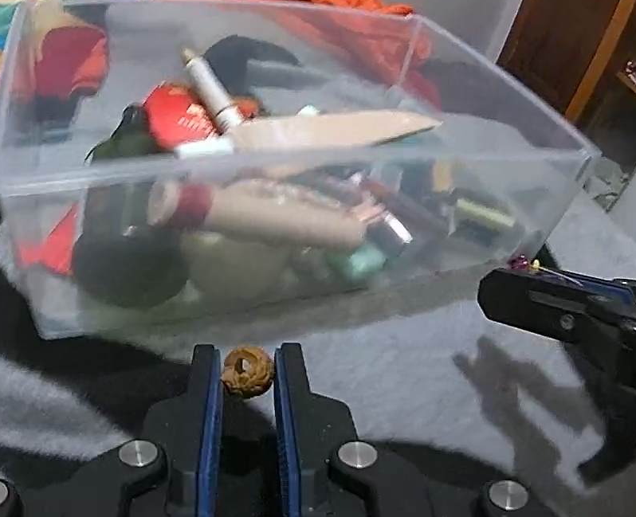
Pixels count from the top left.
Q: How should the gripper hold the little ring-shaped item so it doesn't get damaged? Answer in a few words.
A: Gently, with a light squeeze
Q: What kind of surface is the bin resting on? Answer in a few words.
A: A light grey, fabric-like surface
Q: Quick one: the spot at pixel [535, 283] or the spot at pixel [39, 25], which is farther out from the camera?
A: spot at pixel [39, 25]
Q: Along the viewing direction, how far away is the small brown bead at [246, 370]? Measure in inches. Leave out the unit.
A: 4.7
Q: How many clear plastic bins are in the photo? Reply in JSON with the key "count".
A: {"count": 1}
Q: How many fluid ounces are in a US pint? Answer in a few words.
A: 16 fluid ounces
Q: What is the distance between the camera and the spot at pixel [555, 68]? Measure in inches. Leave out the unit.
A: 78.0
